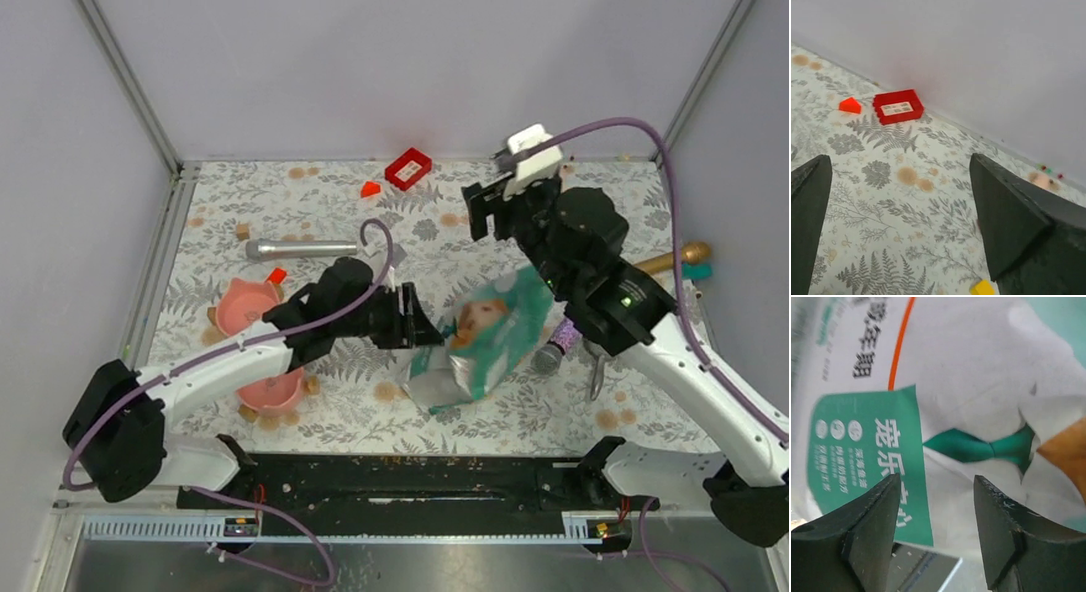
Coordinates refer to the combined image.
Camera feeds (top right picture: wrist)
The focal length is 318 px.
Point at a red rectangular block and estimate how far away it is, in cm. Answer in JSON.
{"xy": [899, 107], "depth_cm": 71.0}
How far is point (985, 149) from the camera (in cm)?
71.7
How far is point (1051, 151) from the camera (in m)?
0.70
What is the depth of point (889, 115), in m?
0.69
